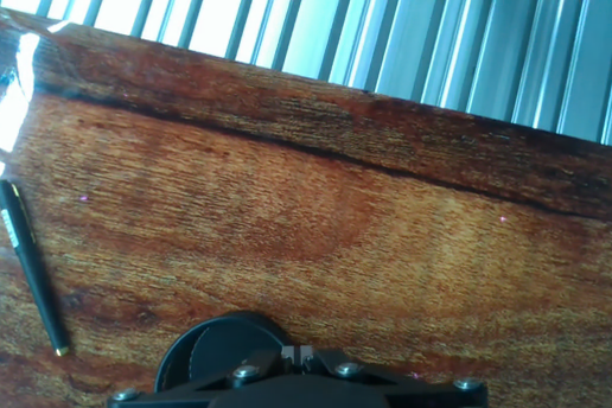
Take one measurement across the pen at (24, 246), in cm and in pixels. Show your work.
Real size ≈ 14.1 cm
Edge pixels: (2, 181), (62, 354)
Apparent size = sqrt((62 - 2)^2 + (354 - 181)^2) = 183 px
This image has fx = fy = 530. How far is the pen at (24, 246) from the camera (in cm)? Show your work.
Depth = focal length * real size / apparent size = 530 * 14.1 / 183 = 40.8 cm
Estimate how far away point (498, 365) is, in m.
0.42
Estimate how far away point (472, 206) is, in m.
0.44
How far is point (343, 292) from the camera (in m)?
0.42
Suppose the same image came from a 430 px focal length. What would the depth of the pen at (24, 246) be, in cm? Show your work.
Depth = focal length * real size / apparent size = 430 * 14.1 / 183 = 33.1 cm
